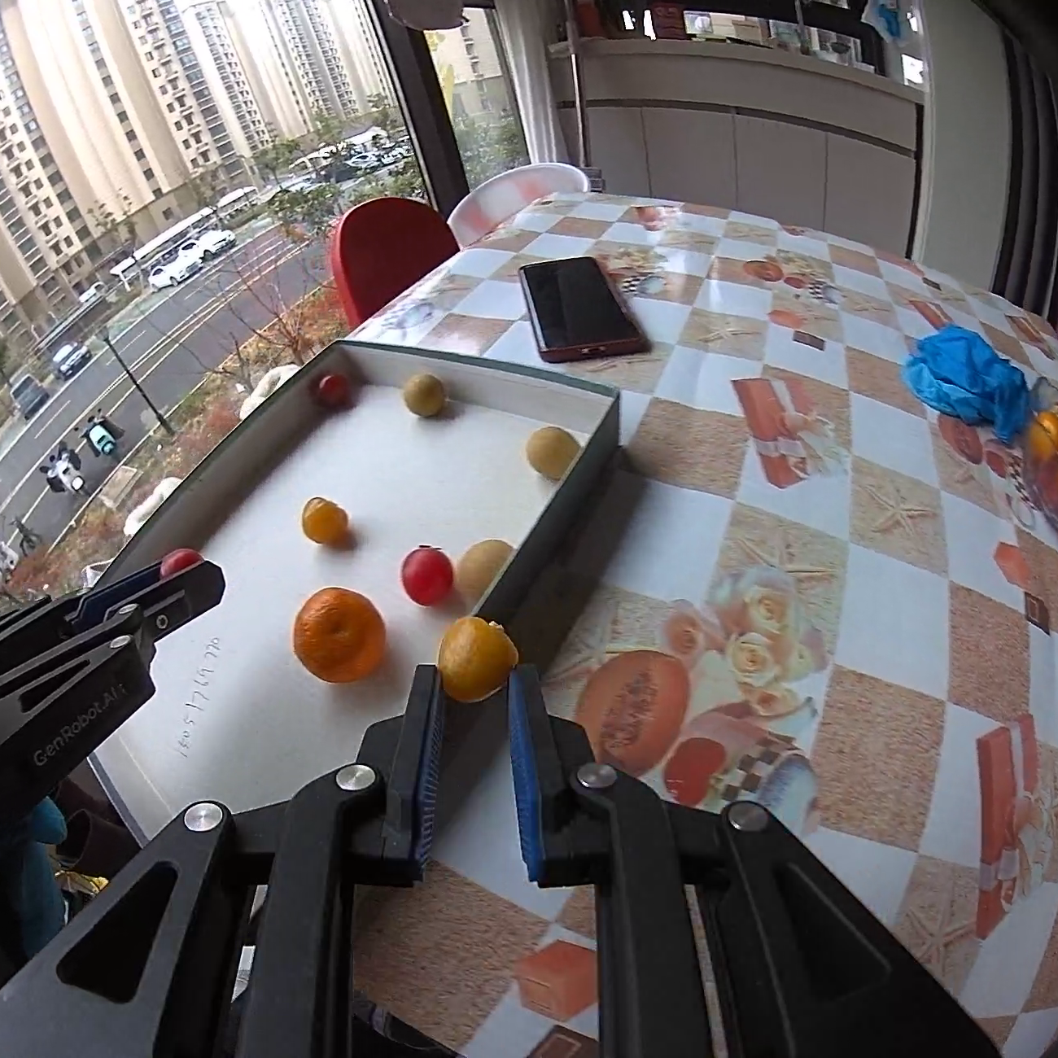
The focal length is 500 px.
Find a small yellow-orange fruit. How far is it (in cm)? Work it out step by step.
Position in the image: (477, 657)
Edge pixels: (451, 624), (495, 692)
Apparent span = sqrt((495 - 451)^2 + (692 - 624)^2) = 81 px
Real span ≈ 2.0 cm
Depth = focal length * real span / apparent span = 500 * 2.0 / 81 = 12.3 cm
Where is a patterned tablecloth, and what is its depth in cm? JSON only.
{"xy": [851, 505], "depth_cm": 20.2}
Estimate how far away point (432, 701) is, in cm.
10.2
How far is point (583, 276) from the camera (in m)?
0.369
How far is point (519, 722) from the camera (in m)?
0.095
